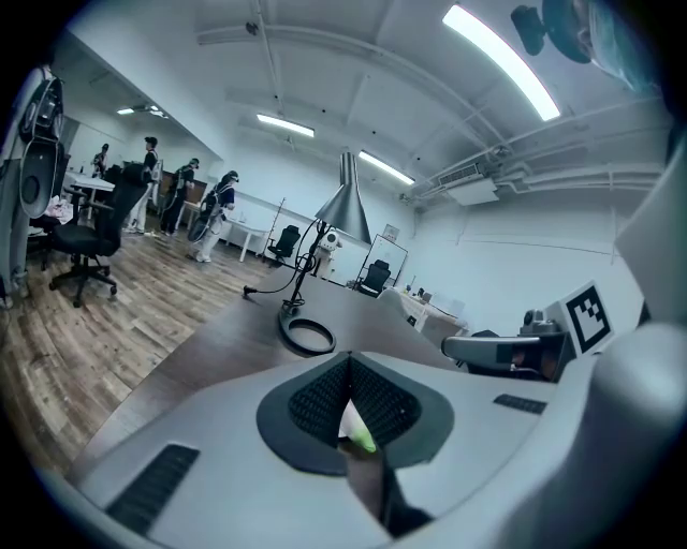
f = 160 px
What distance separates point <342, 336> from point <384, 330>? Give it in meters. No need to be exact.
0.24 meters.

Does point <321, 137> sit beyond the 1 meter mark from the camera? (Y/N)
Y.

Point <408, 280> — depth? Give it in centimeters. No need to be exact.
415 centimeters.

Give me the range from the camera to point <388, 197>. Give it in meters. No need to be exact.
4.36 meters.

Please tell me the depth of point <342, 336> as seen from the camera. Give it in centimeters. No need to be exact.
48 centimeters.

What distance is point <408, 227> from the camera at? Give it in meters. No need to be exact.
4.61 meters.

